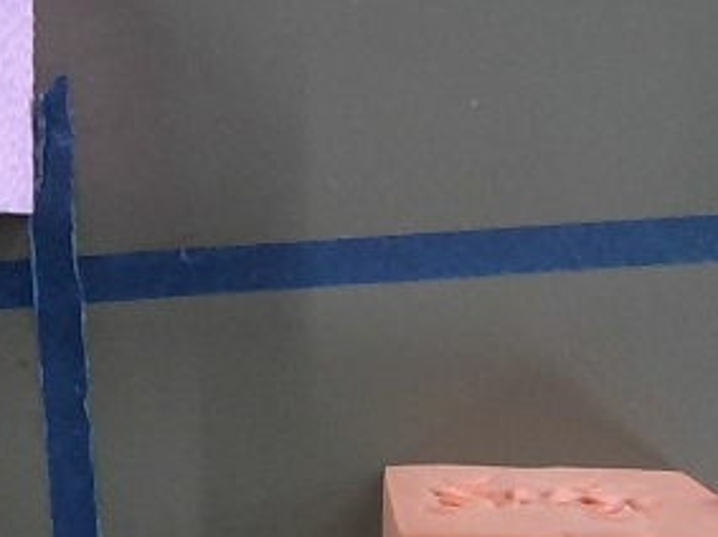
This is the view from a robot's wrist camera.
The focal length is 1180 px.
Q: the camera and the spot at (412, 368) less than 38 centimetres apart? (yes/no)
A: Yes
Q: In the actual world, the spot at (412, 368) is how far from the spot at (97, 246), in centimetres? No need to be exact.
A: About 7 centimetres
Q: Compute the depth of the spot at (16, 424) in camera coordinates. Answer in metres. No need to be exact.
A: About 0.24 metres
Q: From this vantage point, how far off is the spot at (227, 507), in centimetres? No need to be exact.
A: About 24 centimetres
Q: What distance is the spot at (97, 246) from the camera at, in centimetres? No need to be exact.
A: About 24 centimetres
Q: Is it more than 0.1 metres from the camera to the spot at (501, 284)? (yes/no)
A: Yes
